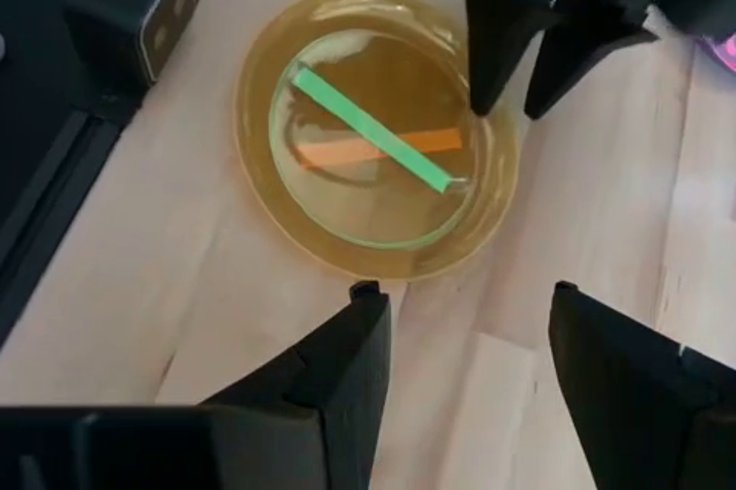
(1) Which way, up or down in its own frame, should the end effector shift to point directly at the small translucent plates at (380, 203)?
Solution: down
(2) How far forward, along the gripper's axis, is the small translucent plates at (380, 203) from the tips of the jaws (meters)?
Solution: 0.154 metres
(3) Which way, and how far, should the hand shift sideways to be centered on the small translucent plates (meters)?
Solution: 0.036 metres to the left
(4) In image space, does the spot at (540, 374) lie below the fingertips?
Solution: yes
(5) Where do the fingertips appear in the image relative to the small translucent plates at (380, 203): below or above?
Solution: below
